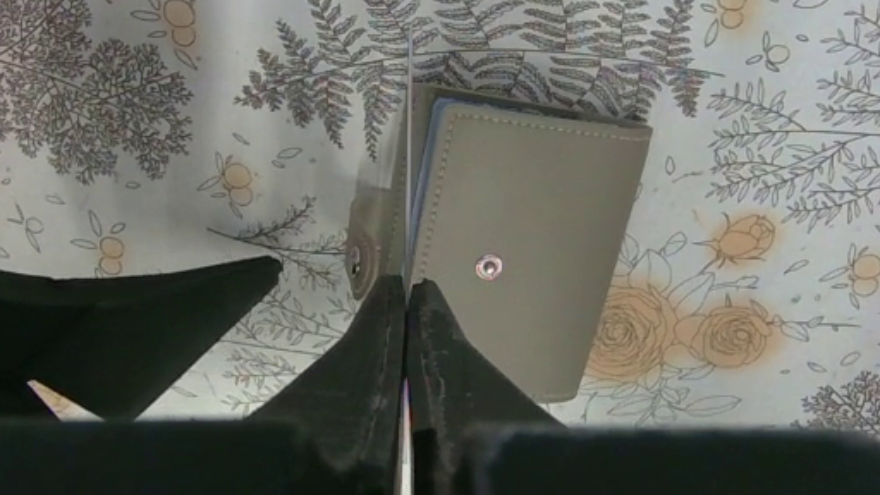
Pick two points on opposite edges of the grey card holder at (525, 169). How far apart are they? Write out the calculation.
Physical size ≈ 9.0 cm
Edge pixels: (365, 197), (613, 269)
Apparent size = sqrt((613 - 365)^2 + (269 - 197)^2) = 258 px
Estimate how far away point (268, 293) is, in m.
0.28
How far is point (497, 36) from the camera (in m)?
0.24
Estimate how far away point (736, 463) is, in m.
0.03
